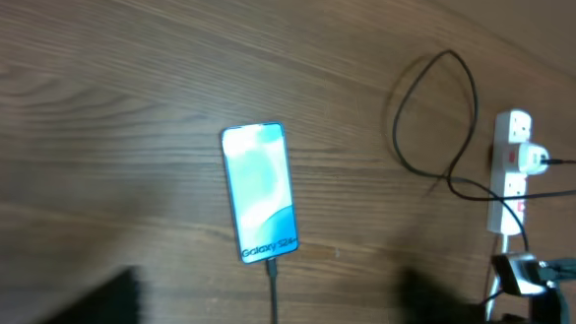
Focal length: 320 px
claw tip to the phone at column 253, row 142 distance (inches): 11
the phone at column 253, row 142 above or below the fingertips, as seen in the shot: above
